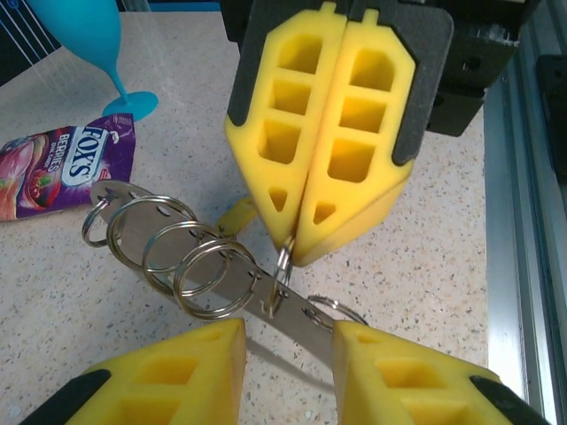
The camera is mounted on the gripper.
<question>How far would I have to move to get from pixel (519,350) to pixel (328,42) in a straight line in cm? A rough figure will do. Tell me briefly.</question>
<answer>About 22 cm, straight-line.</answer>
<question>Tell me the distance between the camera and pixel (111,333). [cm] A rough figure will do. Tell me briefly.</question>
<answer>25 cm from the camera.</answer>
<question>Along the viewing direction, how far away is pixel (328,42) in cm? A rough figure will do. Tell me briefly.</question>
<answer>It's roughly 9 cm from the lens.</answer>
<question>Can you tell how far pixel (369,274) is from the camera in cm? A rough figure will do. Tell me briefly.</question>
<answer>26 cm.</answer>
